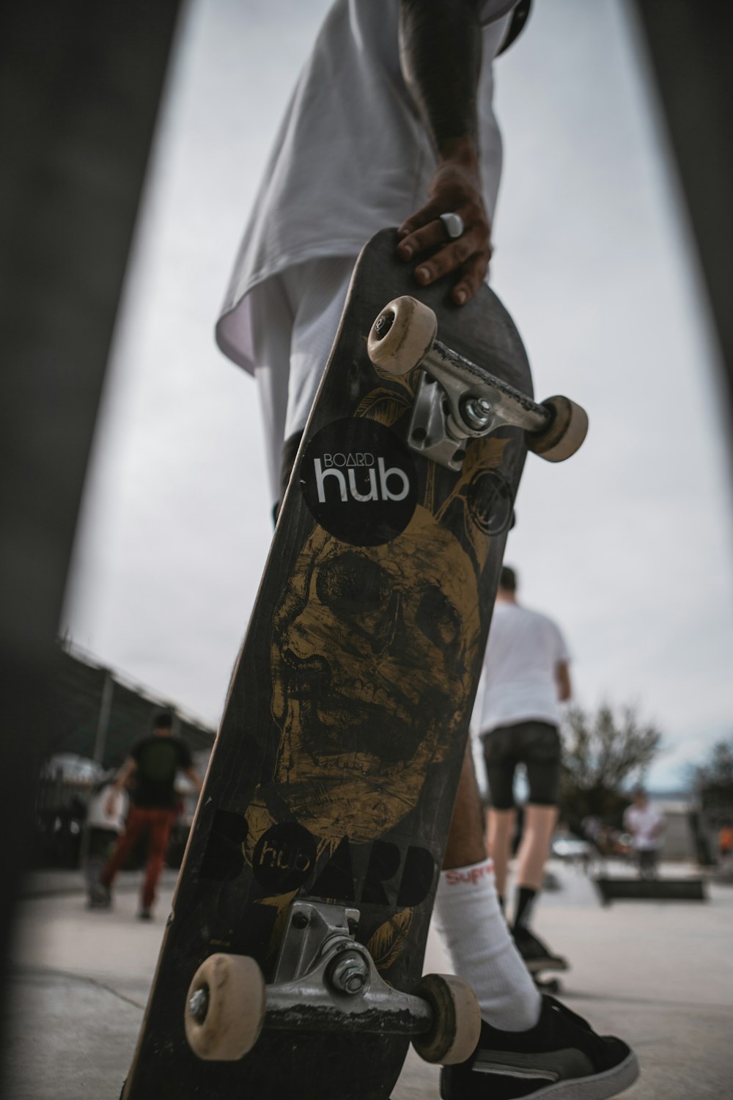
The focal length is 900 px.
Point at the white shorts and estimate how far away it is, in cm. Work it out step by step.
Pixel: (294, 345)
Edges: (274, 503), (314, 261)
Span in the image = √((314 − 274)² + (503 − 261)²) = 245 px
Actual span ≈ 25.6 cm
Distance from the camera = focal length × actual span / span in the image = 900 × 25.6 / 245 = 94.0 cm
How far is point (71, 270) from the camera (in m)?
0.449
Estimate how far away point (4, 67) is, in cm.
46.0
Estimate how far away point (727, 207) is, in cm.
47.2
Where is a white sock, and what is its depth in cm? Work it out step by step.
Pixel: (486, 947)
Edges: (453, 870), (519, 1029)
Span in the image = √((519 − 453)² + (1029 − 870)²) = 172 px
Actual span ≈ 15.4 cm
Distance from the camera = focal length × actual span / span in the image = 900 × 15.4 / 172 = 80.6 cm
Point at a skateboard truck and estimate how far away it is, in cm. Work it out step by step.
Pixel: (323, 994)
Edges: (191, 987), (477, 1005)
Span in the image = √((477 − 191)² + (1005 − 987)²) = 287 px
Actual span ≈ 20.0 cm
Distance from the camera = focal length × actual span / span in the image = 900 × 20.0 / 287 = 62.7 cm
